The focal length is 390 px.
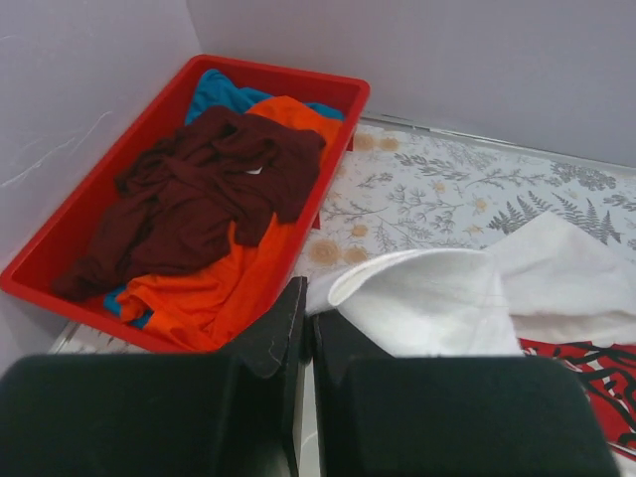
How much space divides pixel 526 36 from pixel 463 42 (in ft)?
0.234

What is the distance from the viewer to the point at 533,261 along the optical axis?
46.0 centimetres

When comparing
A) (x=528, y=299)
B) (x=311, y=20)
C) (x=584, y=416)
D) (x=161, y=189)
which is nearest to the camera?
(x=584, y=416)

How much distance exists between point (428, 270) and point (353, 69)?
50.2cm

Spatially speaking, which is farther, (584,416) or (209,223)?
(209,223)

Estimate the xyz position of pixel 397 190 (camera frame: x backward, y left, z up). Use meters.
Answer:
(-0.535, -0.119, 0.071)

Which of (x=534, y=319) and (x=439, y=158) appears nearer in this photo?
(x=534, y=319)

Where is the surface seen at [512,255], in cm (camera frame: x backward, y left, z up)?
(-46.7, -24.4, -1.7)

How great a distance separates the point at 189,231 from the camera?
0.433 meters

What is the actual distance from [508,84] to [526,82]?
2.1 cm

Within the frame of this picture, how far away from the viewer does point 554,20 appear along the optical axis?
44.3 cm

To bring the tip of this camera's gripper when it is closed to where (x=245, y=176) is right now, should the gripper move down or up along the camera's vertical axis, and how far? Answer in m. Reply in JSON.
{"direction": "up", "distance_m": 0.101}

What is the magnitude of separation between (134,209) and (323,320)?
428 mm

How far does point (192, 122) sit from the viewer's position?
0.575m

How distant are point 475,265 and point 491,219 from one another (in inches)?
14.87

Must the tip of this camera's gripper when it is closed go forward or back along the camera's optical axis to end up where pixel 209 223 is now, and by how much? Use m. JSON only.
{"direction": "forward", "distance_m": 0.294}

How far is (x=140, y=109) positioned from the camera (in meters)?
0.541

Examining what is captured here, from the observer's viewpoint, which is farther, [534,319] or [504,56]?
[504,56]

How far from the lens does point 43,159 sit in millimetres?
422

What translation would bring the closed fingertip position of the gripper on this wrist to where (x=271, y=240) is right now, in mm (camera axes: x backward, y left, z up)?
(-319, 45, 19)

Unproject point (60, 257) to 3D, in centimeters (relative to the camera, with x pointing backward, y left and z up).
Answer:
(-45.0, 29.2, -1.8)

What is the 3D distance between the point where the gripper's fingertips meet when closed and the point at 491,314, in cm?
8.1

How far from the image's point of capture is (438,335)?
0.537 feet

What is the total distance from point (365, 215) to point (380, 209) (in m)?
0.022

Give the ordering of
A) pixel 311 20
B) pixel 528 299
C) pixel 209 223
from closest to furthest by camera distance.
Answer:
pixel 528 299, pixel 209 223, pixel 311 20

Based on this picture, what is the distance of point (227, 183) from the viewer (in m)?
0.491

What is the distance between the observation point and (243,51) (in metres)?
0.616
